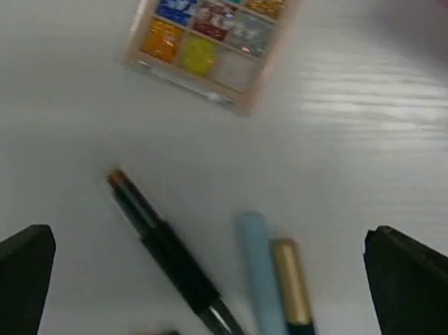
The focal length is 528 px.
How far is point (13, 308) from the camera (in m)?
0.119
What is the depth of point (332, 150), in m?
0.258
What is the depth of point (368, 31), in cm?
25.0
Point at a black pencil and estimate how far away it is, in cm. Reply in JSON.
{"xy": [177, 260], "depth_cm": 26.1}
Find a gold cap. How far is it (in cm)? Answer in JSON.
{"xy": [292, 283], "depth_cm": 25.7}
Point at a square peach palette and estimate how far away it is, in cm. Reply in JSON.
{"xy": [211, 18], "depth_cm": 25.4}
